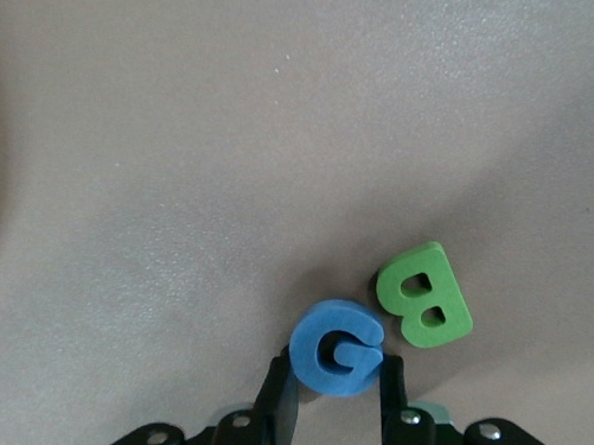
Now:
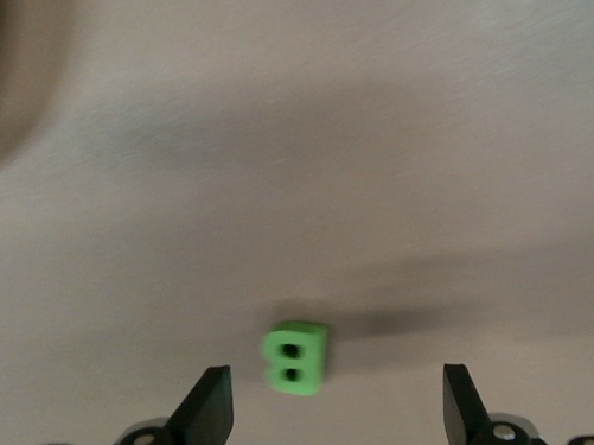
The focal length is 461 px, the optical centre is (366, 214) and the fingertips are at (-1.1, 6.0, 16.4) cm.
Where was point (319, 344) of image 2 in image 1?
[445, 261]
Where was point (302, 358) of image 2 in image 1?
[436, 288]
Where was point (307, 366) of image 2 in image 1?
[446, 295]
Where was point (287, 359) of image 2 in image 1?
[420, 298]
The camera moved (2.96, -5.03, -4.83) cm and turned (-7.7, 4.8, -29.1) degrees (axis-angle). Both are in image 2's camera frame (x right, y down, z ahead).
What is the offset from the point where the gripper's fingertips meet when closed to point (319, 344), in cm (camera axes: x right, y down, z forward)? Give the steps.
Same point in image 1: (445, 261)
Lens distortion: small
Without the rotation = (445, 261) rotated by (7.7, -4.8, 29.1) degrees = (390, 224)
Disparity in y = 224 - 344 = -120 px
Pixels from centre = 224 - 214 = 10 px
Depth = (focal length * move down - pixels from centre * move ahead) / disparity = (461 * (-5.03) - 10 * (-4.83)) / (-120) = (-2318.83 - (-48.3)) / (-120) = -2270.53 / (-120) = 18.9 cm
Right of the camera = (x - centre x) * depth / focal length = (319 - 366) * 18.9 / 461 = -1.9 cm
Down from the camera = (y - centre y) * depth / focal length = (344 - 214) * 18.9 / 461 = 5.3 cm
From the fingertips = (right, down, depth) - fingertips = (-1.9, 5.3, 18.9) - (-1.1, 6.0, 16.4) = (-0.8, -0.7, 2.5) cm
Would closing now pinch that exact spot? no
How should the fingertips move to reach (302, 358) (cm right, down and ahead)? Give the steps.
Same point in image 1: (436, 288)
Lens distortion: small
Without the rotation = (436, 288) rotated by (7.7, -4.8, 29.1) degrees = (369, 242)
Disparity in y = 242 - 358 = -116 px
Pixels from centre = 242 - 214 = 28 px
Depth = (focal length * move down - pixels from centre * move ahead) / disparity = (461 * (-5.03) - 28 * (-4.83)) / (-116) = (-2318.83 - (-135.24)) / (-116) = -2183.59 / (-116) = 18.8 cm
Right of the camera = (x - centre x) * depth / focal length = (302 - 366) * 18.8 / 461 = -2.6 cm
Down from the camera = (y - centre y) * depth / focal length = (358 - 214) * 18.8 / 461 = 5.9 cm
From the fingertips = (right, down, depth) - fingertips = (-2.6, 5.9, 18.8) - (-1.1, 6.0, 16.4) = (-1.5, -0.1, 2.4) cm
Would closing now pinch that exact spot? no
